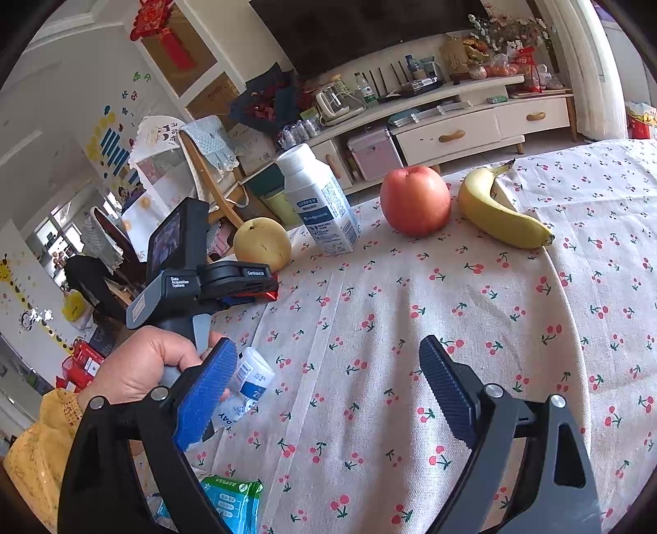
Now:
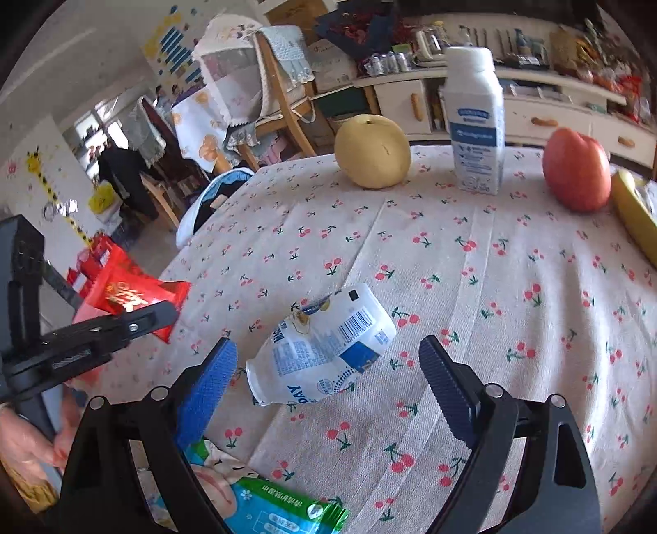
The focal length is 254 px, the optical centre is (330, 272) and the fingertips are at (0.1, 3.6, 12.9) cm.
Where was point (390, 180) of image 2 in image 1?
[278, 266]
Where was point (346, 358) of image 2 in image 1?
[243, 392]
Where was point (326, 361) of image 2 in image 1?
[234, 396]
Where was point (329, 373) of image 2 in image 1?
[237, 402]
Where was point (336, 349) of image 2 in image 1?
[238, 388]
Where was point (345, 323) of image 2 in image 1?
[237, 371]
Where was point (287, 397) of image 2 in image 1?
[220, 422]
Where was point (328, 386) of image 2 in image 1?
[238, 410]
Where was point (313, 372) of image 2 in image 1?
[229, 403]
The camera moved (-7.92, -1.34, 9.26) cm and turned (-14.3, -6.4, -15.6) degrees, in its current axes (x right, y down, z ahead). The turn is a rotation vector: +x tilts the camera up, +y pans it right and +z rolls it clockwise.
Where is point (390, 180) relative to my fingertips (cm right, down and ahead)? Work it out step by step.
Same point in image 1: (278, 266)
Lens distortion: too large to triangulate
Depth: about 23.8 cm
Right of the camera: about 6.0 cm
Down from the camera: about -9.1 cm
From the fingertips = (right, down, depth) - fingertips = (6.0, -9.1, 23.8) - (0.1, 3.6, 12.9) = (5.9, -12.7, 10.9) cm
Would the fingertips close on that exact spot? no
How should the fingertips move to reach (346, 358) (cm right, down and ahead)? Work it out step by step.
Same point in image 1: (243, 392)
Lens distortion: too large to triangulate
Depth: about 12.3 cm
Right of the camera: about 0.8 cm
Down from the camera: about 4.4 cm
From the fingertips = (right, down, depth) - fingertips = (0.8, 4.4, 12.3) - (0.1, 3.6, 12.9) = (0.7, 0.8, -0.6) cm
Would the fingertips close on that exact spot? yes
